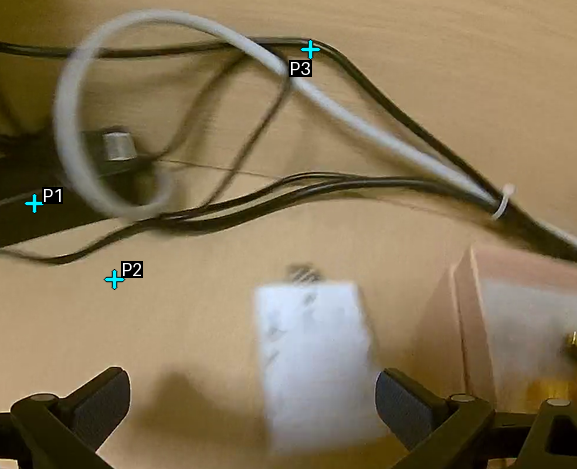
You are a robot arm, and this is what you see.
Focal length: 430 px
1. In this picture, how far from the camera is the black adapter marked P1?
about 20.2 centimeters
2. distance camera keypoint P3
about 21.6 centimeters
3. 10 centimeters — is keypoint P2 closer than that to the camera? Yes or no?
no
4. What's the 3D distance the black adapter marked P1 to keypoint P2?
about 6.8 centimeters
